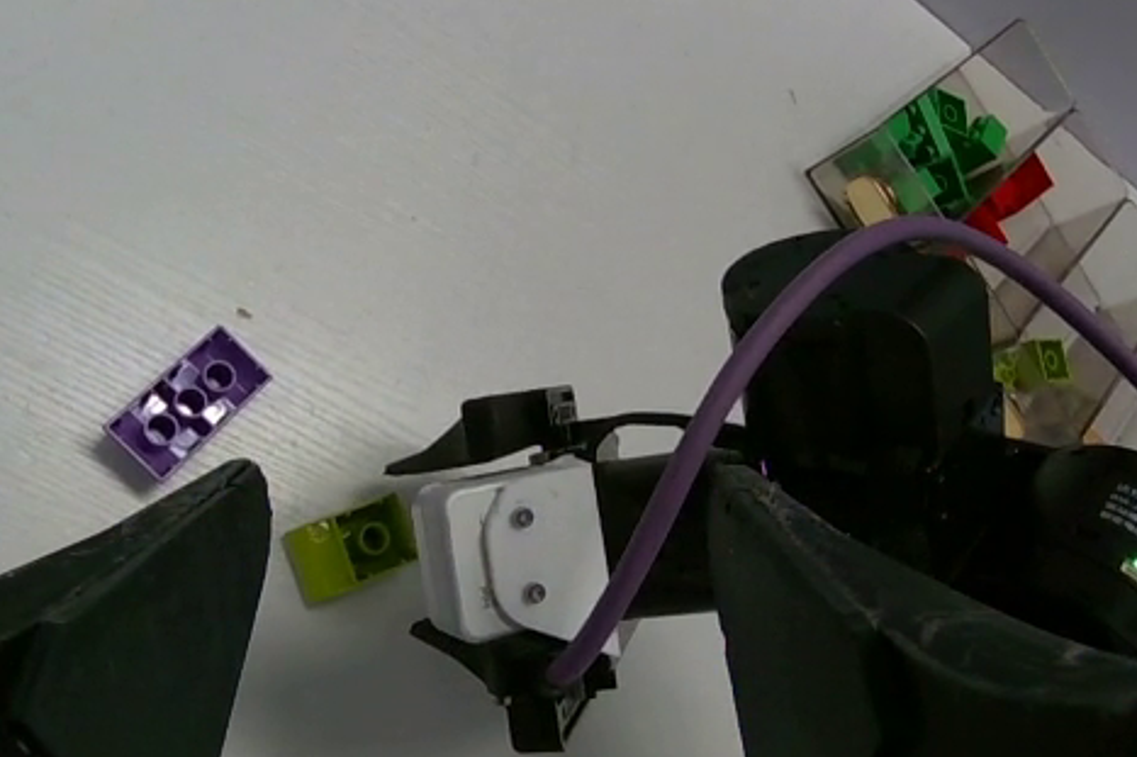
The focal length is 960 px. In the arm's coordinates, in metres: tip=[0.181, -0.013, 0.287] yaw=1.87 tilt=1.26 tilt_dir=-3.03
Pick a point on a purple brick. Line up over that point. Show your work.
Purple brick: pixel (215, 378)
Going straight down, the gripper lands at: (156, 607)
Offset right in the image ≈ 0.011 m
Offset up in the image ≈ 0.095 m
Image right, in the arm's axes = (cos(yaw), sin(yaw)) = (cos(1.87), sin(1.87)) = (-0.295, 0.956)
Image up, in the arm's axes = (-sin(yaw), cos(yaw)) = (-0.956, -0.295)
Move = offset right × image right + offset up × image up = 0.011 × (-0.295, 0.956) + 0.095 × (-0.956, -0.295) = (-0.094, -0.018) m
Goal = tip + move = (0.181, -0.013) + (-0.094, -0.018) = (0.087, -0.031) m
Distance to move = √((-0.094)² + (-0.018)²) = 0.096 m
Lined up already (within 0.02 m)? 0.096 ≥ 0.02, so no
